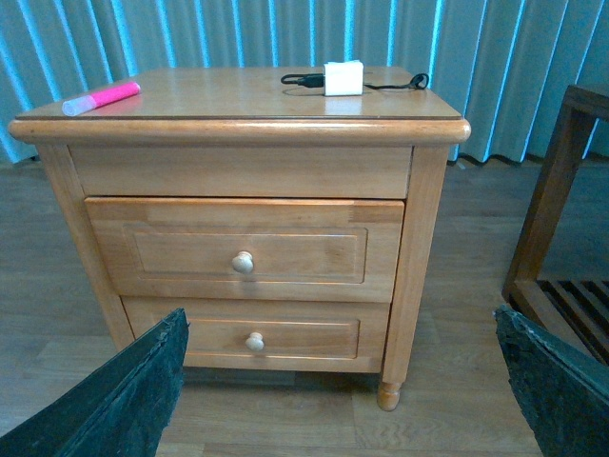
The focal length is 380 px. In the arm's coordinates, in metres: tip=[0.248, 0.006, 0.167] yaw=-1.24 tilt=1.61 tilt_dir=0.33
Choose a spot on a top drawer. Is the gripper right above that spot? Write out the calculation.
Top drawer: pixel (245, 248)
Where the gripper would land: below the picture
Error right in the picture ≈ -0.087 m
Error up in the picture ≈ 0.319 m
Picture right, in the arm's axes = (cos(yaw), sin(yaw)) = (cos(-1.24), sin(-1.24)) = (0.325, -0.946)
Picture up, in the arm's axes = (-sin(yaw), cos(yaw)) = (0.946, 0.325)
Move = error right · picture right + error up · picture up = -0.087 · (0.325, -0.946) + 0.319 · (0.946, 0.325) = (0.273, 0.186) m
Goal = tip + move = (0.248, 0.006) + (0.273, 0.186) = (0.521, 0.192) m
Distance to move = √(0.273² + 0.186²) = 0.330 m
Lined up (within 0.02 m)? 0.330 ≥ 0.02, so no
